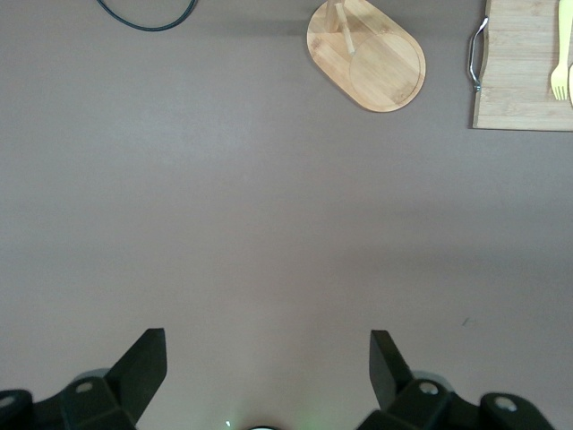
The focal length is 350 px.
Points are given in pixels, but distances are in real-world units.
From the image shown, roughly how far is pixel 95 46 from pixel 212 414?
2.414 feet

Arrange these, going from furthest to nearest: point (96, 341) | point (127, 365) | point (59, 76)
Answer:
1. point (96, 341)
2. point (59, 76)
3. point (127, 365)

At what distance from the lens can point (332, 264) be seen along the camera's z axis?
25.53 inches

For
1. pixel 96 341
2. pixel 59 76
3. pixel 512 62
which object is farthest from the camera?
pixel 96 341

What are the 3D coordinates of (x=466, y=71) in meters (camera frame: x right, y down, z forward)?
(0.303, -0.252, 0.587)

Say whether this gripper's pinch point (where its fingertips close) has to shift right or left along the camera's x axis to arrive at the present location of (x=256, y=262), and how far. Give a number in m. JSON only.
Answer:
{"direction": "left", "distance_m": 0.051}

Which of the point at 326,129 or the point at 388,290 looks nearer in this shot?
the point at 326,129

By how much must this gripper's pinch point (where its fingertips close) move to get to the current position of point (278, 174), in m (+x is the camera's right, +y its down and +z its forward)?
(-0.008, -0.143, 0.463)

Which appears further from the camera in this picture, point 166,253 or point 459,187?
point 166,253

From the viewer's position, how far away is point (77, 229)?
0.658 m

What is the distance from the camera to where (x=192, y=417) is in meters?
0.711

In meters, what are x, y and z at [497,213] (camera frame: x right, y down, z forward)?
(0.375, -0.009, 0.622)

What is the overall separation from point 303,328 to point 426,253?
0.887 ft

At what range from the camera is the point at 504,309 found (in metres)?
0.648

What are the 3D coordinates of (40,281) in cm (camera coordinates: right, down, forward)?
(-49.0, 12.4, 67.7)

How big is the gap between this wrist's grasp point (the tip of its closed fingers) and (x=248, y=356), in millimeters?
566

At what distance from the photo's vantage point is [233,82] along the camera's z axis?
1.987 ft

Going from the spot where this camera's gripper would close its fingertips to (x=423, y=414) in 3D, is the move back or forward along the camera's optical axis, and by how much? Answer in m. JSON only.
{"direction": "back", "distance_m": 0.071}

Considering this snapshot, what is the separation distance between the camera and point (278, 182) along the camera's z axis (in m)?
0.629

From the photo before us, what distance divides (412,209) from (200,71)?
1.470ft

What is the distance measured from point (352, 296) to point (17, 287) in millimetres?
658

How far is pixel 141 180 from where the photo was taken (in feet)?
2.095

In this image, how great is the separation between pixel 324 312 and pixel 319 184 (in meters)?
0.244

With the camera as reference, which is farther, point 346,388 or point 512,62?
point 346,388

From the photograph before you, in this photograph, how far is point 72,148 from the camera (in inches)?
24.97

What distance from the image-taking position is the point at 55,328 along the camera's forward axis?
69.2 centimetres

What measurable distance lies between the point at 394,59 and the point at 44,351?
0.873 metres
